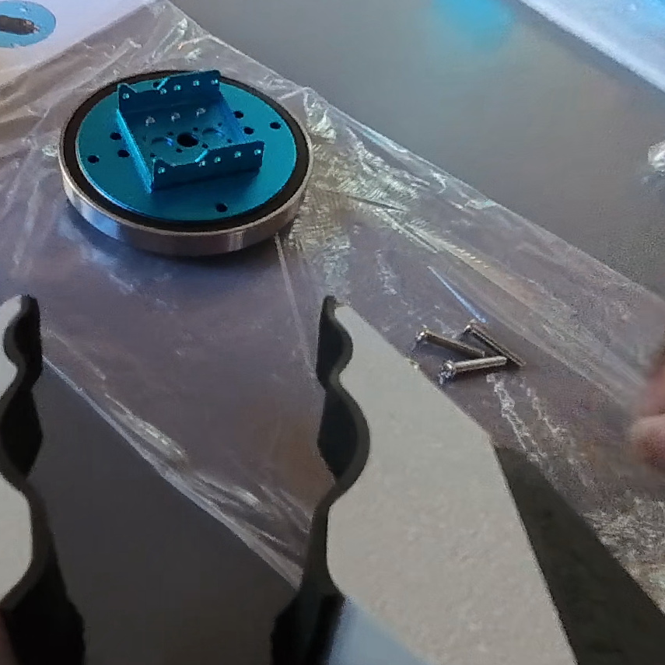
What's the depth to the plastic sheet at (168, 390)? From where the picture was taken, the plastic sheet at (168, 390) is about 18.7 cm away.
Quick one: the round plate at (191, 208) nearer the lens than the spot at pixel (430, 154)? Reply YES or NO. YES.
By what amount is the spot at pixel (265, 59) deeper than the spot at pixel (85, 210)? The range offset of the spot at pixel (265, 59) beyond the spot at pixel (85, 210) is 9.1 cm.
ok so the spot at pixel (300, 452) and the spot at pixel (468, 481), which one is further away from the camera in this shot Between the spot at pixel (300, 452) and the spot at pixel (468, 481), the one lying at greater depth is the spot at pixel (300, 452).
The spot at pixel (657, 269) — depth? The distance from the camera to the spot at pixel (657, 269) comes out to 26.9 cm.
So how far is the plastic sheet at (168, 390) from the round plate at (191, 208)? As the crow flies, the plastic sheet at (168, 390) to the round plate at (191, 208) is 6.6 cm.
How far from the camera would you say the spot at pixel (302, 152) is? The camera is separated from the spot at pixel (302, 152) by 24.3 cm.
